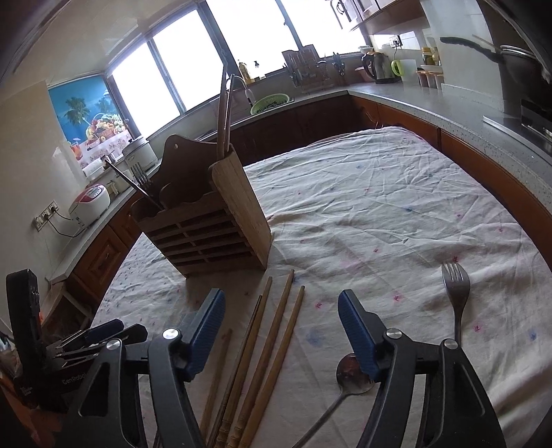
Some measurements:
Comparing the spot at pixel (268, 163) with the spot at pixel (347, 128), the nearer to the camera is the spot at pixel (268, 163).
The spot at pixel (176, 311) lies at roughly 25.4cm from the camera.
The spot at pixel (347, 128) and the spot at pixel (278, 376) are 137.6cm apart.
The depth of the spot at pixel (278, 376) is 15.5cm.
